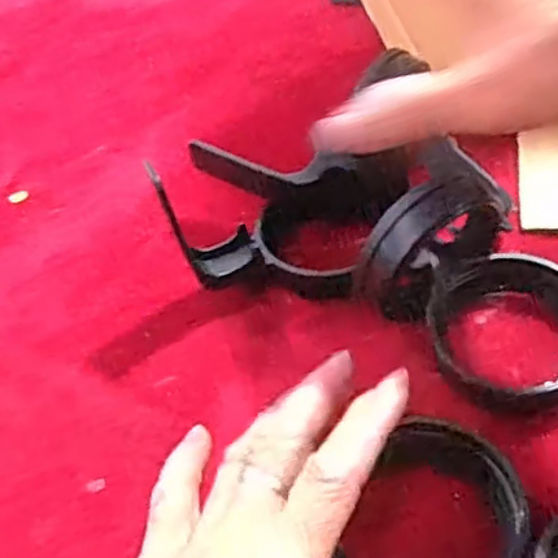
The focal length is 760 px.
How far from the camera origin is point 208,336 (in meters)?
0.346

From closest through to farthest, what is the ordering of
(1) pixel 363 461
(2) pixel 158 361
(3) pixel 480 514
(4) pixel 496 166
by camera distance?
(1) pixel 363 461
(3) pixel 480 514
(2) pixel 158 361
(4) pixel 496 166

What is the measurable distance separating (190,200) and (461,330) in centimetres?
16.6

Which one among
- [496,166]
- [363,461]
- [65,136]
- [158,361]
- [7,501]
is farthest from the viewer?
[65,136]

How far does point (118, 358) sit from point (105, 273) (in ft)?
0.195

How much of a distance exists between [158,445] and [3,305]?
0.405 feet

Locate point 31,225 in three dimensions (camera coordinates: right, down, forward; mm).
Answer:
(-135, -30, 428)

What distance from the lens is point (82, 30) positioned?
580mm

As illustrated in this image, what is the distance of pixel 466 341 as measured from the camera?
0.330 metres

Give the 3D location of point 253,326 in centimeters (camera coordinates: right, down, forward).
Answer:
(-1.1, 2.1, 34.6)

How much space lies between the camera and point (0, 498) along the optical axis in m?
0.310

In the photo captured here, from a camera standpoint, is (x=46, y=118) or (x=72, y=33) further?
(x=72, y=33)

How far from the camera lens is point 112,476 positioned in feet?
1.020

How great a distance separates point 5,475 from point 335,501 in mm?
156

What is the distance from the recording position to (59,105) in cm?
50.9

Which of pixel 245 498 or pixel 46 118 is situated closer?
pixel 245 498

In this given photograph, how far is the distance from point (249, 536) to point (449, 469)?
3.29 inches

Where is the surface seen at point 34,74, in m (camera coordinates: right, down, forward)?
(-0.171, -0.144, 0.542)

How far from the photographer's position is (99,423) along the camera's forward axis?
327 mm

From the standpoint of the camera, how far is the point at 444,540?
26.3cm

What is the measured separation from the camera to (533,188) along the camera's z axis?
38.8 cm

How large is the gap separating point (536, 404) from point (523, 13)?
16.4 cm

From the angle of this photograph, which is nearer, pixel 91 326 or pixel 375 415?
pixel 375 415
